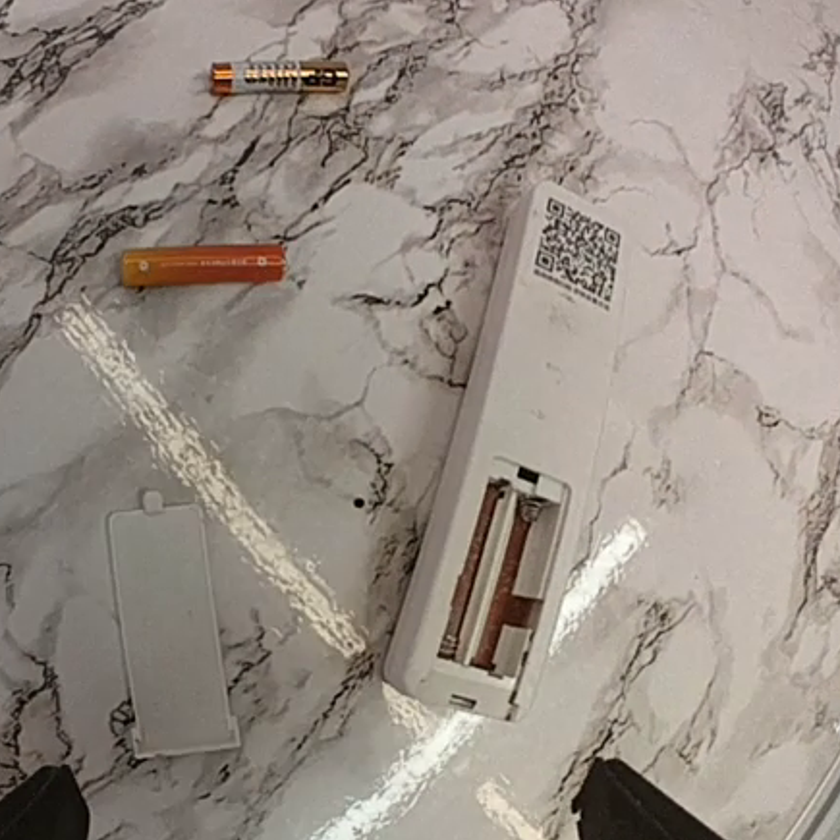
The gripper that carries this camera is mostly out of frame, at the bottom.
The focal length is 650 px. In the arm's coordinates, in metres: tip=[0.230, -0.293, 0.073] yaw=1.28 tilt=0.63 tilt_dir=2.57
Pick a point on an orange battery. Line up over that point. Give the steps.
Orange battery: pixel (165, 263)
Spot straight below the gripper: (282, 725)
Offset right in the image: about -0.032 m
Offset up in the image: about 0.118 m
Image right, in the arm's axes = (cos(yaw), sin(yaw)) = (cos(1.28), sin(1.28)) = (0.287, 0.958)
Image up, in the arm's axes = (-sin(yaw), cos(yaw)) = (-0.958, 0.287)
Move = offset right * image right + offset up * image up = -0.032 * (0.287, 0.958) + 0.118 * (-0.958, 0.287) = (-0.122, 0.003) m
Goal = tip + move = (0.230, -0.293) + (-0.122, 0.003) = (0.108, -0.290) m
Length of the move = sqrt((-0.122)^2 + 0.003^2) = 0.122 m
Lined up before moving (within 0.02 m)? 0.122 >= 0.02, so no
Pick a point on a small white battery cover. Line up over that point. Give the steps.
Small white battery cover: pixel (161, 562)
Spot straight below the gripper: (282, 725)
Offset right in the image: about -0.030 m
Offset up in the image: about 0.041 m
Image right, in the arm's axes = (cos(yaw), sin(yaw)) = (cos(1.28), sin(1.28)) = (0.287, 0.958)
Image up, in the arm's axes = (-sin(yaw), cos(yaw)) = (-0.958, 0.287)
Move = offset right * image right + offset up * image up = -0.030 * (0.287, 0.958) + 0.041 * (-0.958, 0.287) = (-0.048, -0.017) m
Goal = tip + move = (0.230, -0.293) + (-0.048, -0.017) = (0.182, -0.310) m
Length of the move = sqrt((-0.048)^2 + (-0.017)^2) = 0.051 m
Lined up before moving (within 0.02 m)? 0.051 >= 0.02, so no
